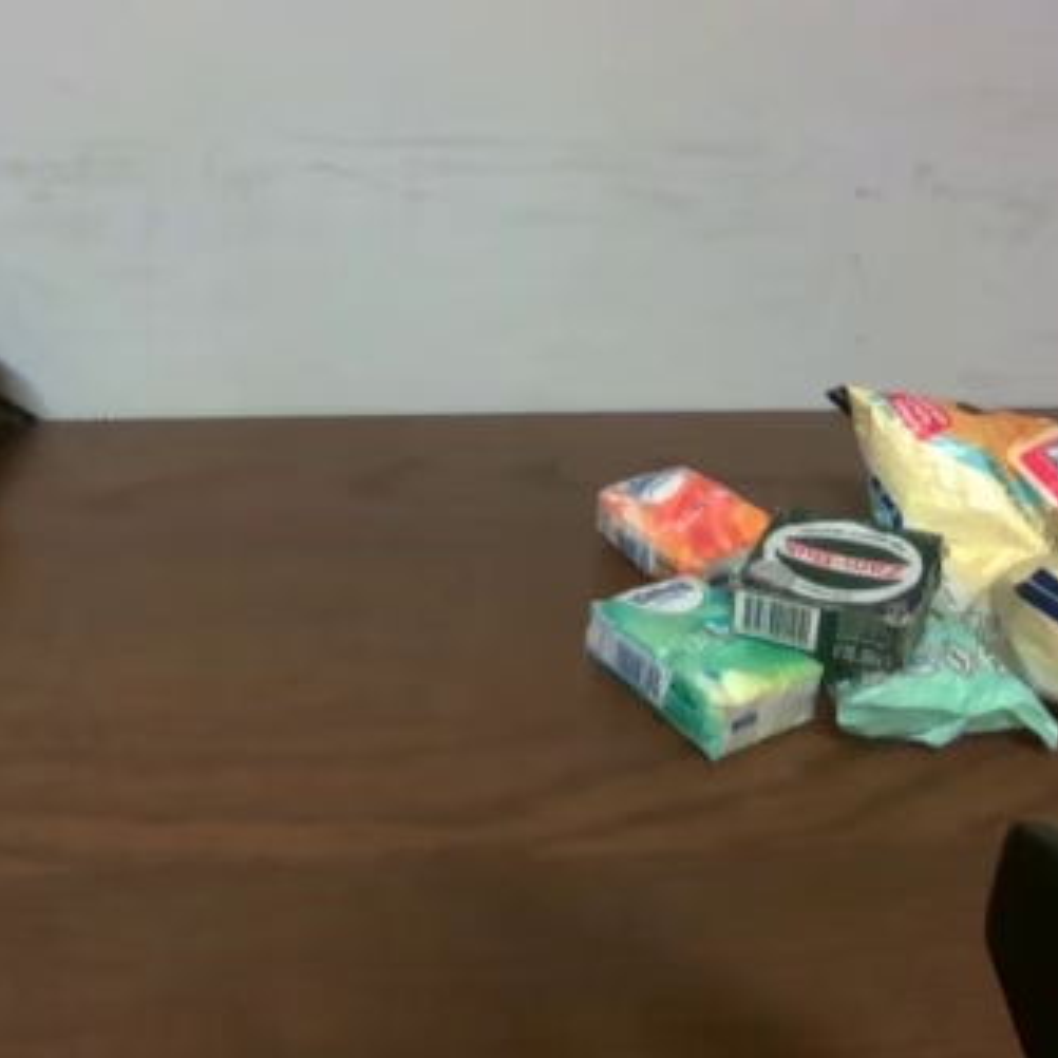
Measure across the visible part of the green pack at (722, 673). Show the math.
Actual size ≈ 7.4 cm
Endpoints: (631, 594), (784, 727)
Size in pixels = √((784 − 631)² + (727 − 594)²) = 203 px
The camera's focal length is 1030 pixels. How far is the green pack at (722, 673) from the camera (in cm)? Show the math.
Distance = focal length × actual size / size in pixels = 1030 × 7.4 / 203 = 37.5 cm
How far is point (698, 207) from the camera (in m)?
0.55
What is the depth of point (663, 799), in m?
0.34
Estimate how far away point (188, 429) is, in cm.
59.8
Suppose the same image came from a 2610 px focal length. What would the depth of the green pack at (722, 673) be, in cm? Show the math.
Distance = focal length × actual size / size in pixels = 2610 × 7.4 / 203 = 95.1 cm
